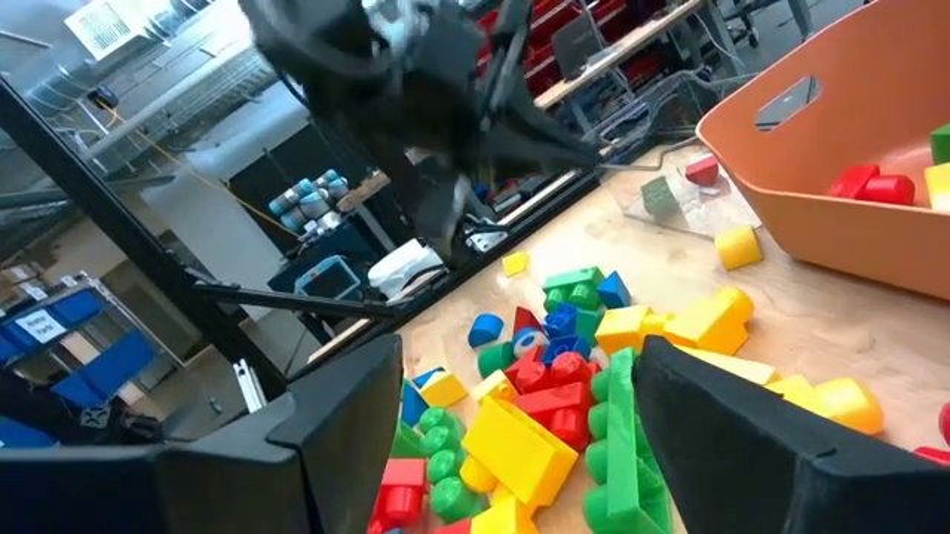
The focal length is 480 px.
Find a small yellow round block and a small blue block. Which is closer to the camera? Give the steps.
Small yellow round block: at (736, 244), depth ≈ 38.7 cm
Small blue block: at (490, 325), depth ≈ 54.9 cm
Compare the depths: 38.7 < 54.9
Closer: small yellow round block
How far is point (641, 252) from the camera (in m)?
0.511
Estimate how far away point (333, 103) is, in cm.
30.9
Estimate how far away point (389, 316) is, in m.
0.771
